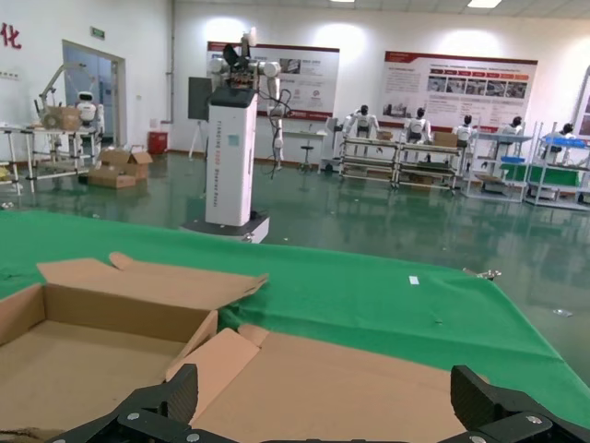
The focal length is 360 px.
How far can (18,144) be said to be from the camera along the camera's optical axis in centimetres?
452.2

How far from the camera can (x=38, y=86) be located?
4818mm

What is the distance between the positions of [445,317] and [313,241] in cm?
276.6

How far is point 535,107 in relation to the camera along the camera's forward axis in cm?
588.8

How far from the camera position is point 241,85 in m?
2.556

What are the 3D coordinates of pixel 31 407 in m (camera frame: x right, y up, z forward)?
(-0.258, -0.179, 0.348)

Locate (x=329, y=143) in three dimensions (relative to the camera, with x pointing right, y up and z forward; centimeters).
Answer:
(57.7, 142.1, 642.0)

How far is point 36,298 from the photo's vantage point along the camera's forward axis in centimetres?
48.4

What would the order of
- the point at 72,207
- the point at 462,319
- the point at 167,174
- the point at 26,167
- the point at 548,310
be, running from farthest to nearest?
the point at 167,174 > the point at 26,167 > the point at 72,207 > the point at 548,310 > the point at 462,319

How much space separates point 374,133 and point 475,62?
200.3 centimetres

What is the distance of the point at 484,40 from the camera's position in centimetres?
579.8

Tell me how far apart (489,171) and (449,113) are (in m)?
1.205

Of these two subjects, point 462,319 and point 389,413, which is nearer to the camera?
point 389,413

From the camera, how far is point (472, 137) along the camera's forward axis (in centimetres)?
565.6

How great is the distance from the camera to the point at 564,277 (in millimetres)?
2910

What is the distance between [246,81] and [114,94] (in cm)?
465.8

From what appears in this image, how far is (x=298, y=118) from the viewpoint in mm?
6580

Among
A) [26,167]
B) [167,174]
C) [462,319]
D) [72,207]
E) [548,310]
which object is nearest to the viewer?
[462,319]

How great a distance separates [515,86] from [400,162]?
227.7cm

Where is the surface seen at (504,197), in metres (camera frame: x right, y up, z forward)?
(3.234, 0.414, 5.584)

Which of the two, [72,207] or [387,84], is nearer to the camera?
[72,207]

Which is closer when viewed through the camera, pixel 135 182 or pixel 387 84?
pixel 135 182

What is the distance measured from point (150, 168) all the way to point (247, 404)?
6172 mm
